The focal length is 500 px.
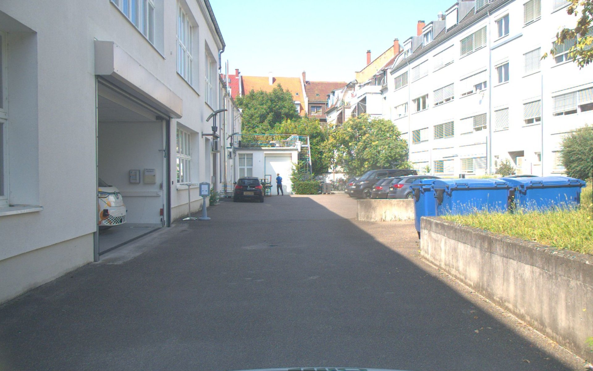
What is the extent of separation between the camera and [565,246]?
4986 mm

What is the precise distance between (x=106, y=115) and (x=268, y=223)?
19.3 feet

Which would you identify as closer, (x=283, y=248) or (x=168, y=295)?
(x=168, y=295)

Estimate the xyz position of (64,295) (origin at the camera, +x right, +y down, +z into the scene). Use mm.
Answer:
(-3219, 1455, 6778)

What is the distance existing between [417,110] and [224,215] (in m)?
35.0

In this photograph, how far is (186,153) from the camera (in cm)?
2076

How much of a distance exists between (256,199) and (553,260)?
2497 cm

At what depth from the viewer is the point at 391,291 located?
6.66 metres

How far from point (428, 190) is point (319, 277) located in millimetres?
4250

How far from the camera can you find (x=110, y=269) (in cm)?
870

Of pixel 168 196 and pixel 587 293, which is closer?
pixel 587 293

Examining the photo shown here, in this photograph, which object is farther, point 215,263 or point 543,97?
point 543,97

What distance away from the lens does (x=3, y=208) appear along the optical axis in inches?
259

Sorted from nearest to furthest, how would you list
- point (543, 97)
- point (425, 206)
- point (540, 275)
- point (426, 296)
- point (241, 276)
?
point (540, 275) < point (426, 296) < point (241, 276) < point (425, 206) < point (543, 97)

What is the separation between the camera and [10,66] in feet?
22.0

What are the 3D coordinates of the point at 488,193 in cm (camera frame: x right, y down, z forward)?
(339, 18, 901)

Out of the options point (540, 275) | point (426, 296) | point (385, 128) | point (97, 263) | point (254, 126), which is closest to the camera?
point (540, 275)

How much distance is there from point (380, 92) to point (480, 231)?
179ft

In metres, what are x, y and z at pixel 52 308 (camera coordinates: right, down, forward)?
(-3.08, 1.48, 6.17)

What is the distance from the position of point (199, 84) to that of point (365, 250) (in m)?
13.3

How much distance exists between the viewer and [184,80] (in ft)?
63.2

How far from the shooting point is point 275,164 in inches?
1791

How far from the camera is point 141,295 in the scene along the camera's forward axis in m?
6.72
